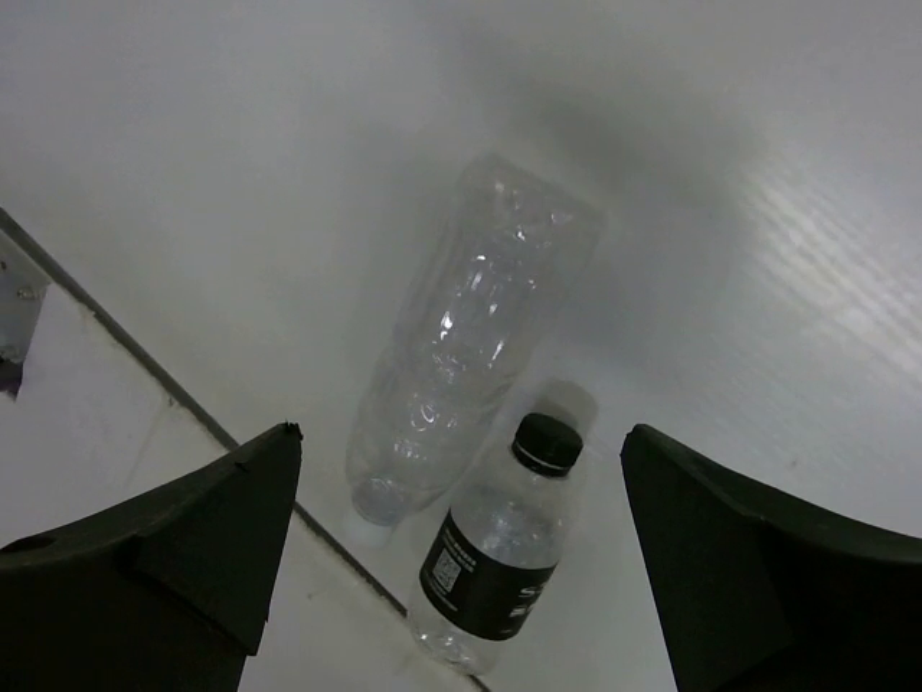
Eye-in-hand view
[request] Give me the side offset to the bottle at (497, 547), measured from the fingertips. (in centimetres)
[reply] right: 1.5 cm
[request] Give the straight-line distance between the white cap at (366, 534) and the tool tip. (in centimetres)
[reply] 18.1 cm
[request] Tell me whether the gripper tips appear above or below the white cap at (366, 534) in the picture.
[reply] above
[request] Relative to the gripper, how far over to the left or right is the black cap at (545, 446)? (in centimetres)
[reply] right: 3.7 cm
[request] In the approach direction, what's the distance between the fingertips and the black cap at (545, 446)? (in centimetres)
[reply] 5.8 cm
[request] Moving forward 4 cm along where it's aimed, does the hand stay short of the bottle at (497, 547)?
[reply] no
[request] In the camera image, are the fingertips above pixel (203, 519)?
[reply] yes
